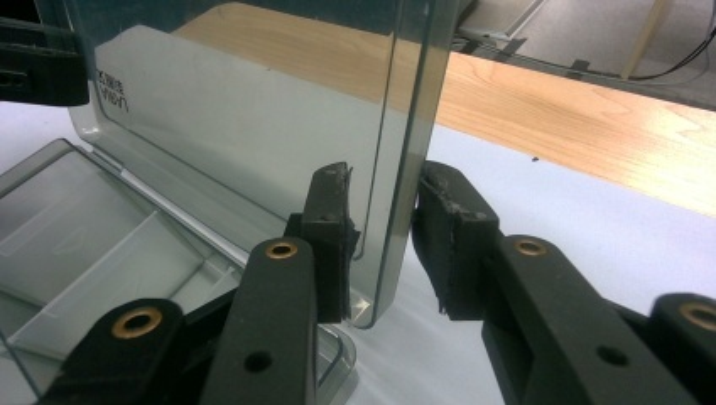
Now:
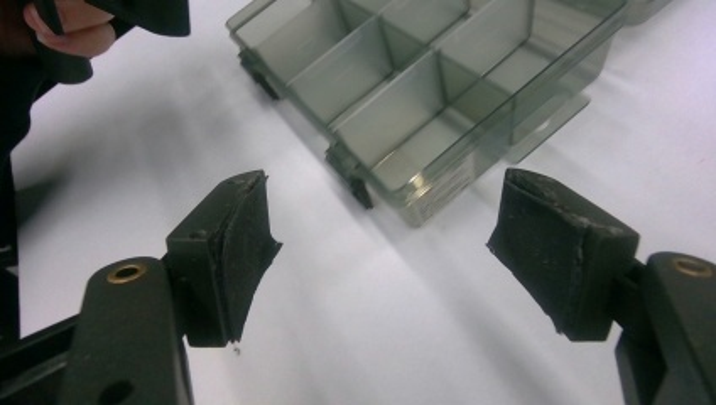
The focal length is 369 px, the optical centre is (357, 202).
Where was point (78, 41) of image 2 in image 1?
out of view
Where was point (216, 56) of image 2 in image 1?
out of view
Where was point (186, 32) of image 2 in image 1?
moved
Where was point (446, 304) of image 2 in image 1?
out of view
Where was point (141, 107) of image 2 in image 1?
out of view
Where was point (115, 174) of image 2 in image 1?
out of view
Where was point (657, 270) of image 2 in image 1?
on the gripper
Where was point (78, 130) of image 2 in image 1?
out of view
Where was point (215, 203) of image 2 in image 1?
on the gripper
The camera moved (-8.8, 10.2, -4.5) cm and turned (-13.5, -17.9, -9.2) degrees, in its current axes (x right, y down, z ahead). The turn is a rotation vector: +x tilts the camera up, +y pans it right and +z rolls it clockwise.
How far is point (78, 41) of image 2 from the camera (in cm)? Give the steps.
In image 1: out of view, so can't triangulate
Estimated depth ≈ 20.5 cm
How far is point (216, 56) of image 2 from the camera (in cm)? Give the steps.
In image 1: out of view, so can't triangulate
Estimated depth ≈ 31.7 cm
